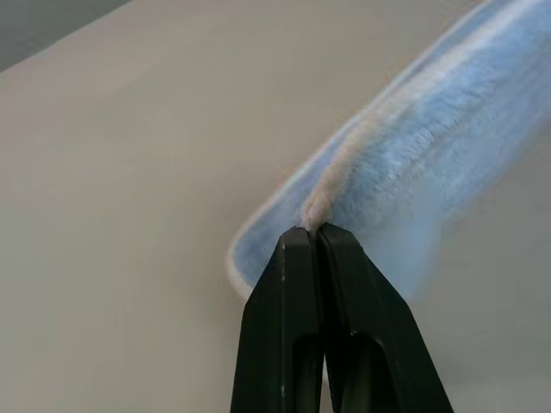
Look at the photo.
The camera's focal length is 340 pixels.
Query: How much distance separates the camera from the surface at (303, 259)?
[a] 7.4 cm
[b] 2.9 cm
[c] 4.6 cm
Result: [a] 7.4 cm
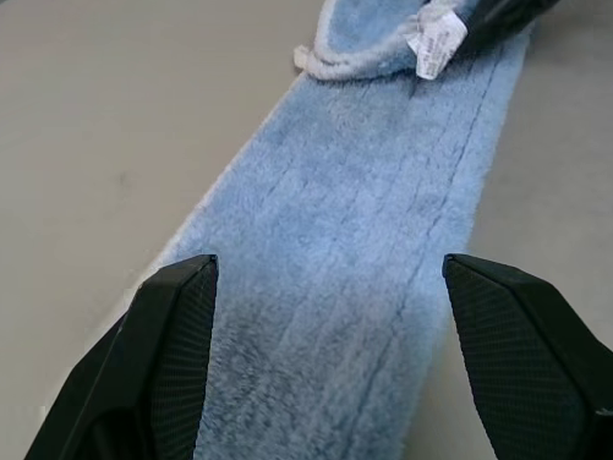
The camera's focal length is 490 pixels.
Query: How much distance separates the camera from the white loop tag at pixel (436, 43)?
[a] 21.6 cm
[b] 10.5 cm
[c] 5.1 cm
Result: [a] 21.6 cm
